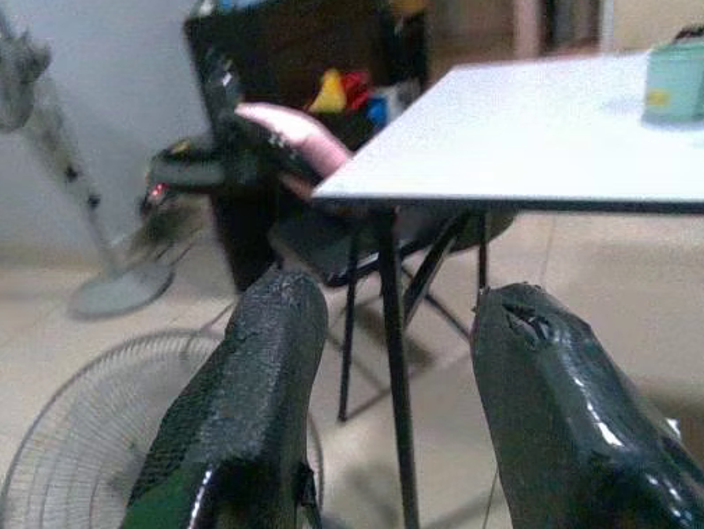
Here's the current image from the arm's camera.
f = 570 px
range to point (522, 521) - 7.6 centimetres
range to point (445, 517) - 100.5 centimetres
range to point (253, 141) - 110.9 centimetres
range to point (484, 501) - 102.0 centimetres
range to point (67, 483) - 69.8 centimetres
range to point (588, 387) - 6.6 centimetres
